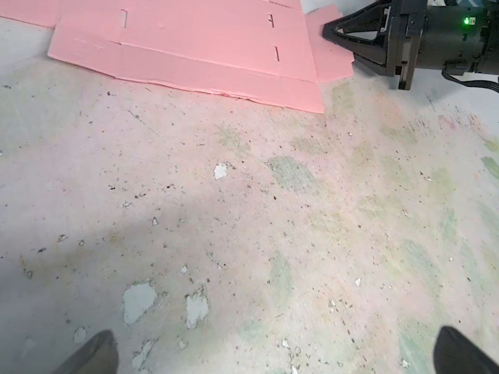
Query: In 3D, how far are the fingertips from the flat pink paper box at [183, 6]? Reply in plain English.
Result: 12.1 in from the fingertips.
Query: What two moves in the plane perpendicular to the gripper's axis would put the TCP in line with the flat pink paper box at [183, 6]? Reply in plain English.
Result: Go 3.3 in left and 2.7 in up.
